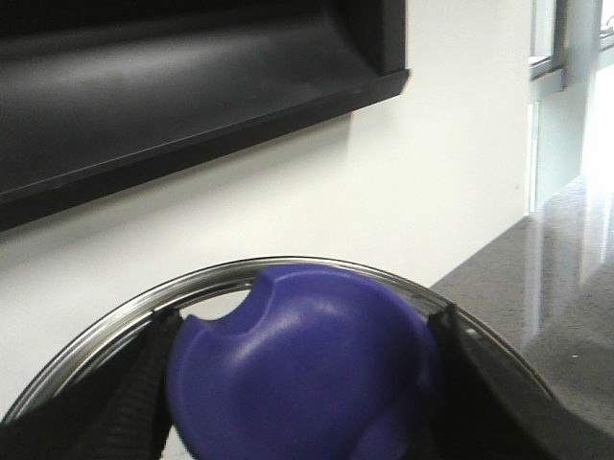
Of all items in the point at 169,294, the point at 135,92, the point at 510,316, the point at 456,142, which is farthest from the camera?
the point at 456,142

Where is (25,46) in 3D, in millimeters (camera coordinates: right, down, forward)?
(-170, -98, 285)

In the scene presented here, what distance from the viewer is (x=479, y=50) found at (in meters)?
0.631

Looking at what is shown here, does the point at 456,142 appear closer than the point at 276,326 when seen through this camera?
No

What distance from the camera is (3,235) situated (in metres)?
0.329

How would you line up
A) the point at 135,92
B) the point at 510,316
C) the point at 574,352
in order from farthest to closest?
the point at 510,316 > the point at 574,352 > the point at 135,92

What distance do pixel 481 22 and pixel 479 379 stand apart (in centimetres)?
63.7

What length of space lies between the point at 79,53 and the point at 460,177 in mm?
516

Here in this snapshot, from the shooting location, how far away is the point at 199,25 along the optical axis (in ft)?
1.159

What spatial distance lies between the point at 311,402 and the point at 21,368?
34.2cm

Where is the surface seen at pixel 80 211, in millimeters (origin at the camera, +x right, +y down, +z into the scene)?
(-172, 2, 358)

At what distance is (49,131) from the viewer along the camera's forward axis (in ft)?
0.944

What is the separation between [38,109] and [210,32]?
0.447 ft

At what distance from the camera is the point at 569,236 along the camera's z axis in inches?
28.55

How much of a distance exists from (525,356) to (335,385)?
1.659 feet

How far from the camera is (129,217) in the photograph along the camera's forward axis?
38.3 centimetres

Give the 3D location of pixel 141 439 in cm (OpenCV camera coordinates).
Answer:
(-2.8, 3.9, 8.1)

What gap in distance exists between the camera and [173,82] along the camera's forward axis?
33.6 cm

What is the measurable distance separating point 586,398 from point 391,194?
0.290 metres

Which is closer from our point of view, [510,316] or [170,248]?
[170,248]

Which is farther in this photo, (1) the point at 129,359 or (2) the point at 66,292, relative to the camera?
(2) the point at 66,292

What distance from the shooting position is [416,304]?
0.193 metres

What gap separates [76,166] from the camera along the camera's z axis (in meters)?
0.291
